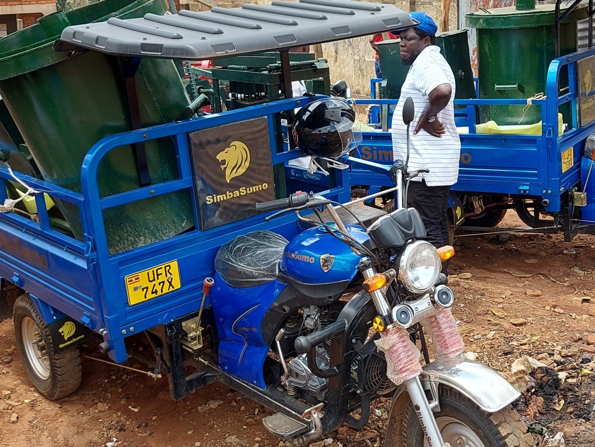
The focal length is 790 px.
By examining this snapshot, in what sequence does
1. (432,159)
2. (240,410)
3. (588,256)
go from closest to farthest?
1. (240,410)
2. (432,159)
3. (588,256)

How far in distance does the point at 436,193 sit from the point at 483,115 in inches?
64.7

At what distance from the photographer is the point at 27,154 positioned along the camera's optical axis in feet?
14.6

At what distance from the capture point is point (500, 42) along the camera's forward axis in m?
6.34

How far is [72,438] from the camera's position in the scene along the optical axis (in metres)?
4.58

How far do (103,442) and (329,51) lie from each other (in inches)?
496

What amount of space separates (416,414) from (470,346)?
1457 mm

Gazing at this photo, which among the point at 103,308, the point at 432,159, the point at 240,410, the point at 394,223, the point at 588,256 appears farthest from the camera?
the point at 588,256

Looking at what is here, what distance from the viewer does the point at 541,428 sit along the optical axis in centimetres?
375

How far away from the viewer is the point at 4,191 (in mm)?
4714

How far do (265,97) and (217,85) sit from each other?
334 mm

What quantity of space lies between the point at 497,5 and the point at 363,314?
30.2 ft

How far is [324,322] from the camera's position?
3.74 metres

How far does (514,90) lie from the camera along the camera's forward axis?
6.37 m

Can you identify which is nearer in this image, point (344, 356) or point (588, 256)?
point (344, 356)

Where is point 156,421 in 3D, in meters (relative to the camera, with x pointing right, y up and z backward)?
(-0.78, -1.10, -4.62)

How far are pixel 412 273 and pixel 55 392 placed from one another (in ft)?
8.82

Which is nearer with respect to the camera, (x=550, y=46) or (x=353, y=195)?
(x=550, y=46)

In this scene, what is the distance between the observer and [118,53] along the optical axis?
322 cm

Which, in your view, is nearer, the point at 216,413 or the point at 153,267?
the point at 153,267

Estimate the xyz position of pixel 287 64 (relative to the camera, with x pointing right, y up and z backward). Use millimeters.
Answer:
(-50, 852, -4198)

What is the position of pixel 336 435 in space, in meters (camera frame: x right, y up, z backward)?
(0.20, -1.07, -4.10)

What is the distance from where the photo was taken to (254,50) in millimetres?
3338
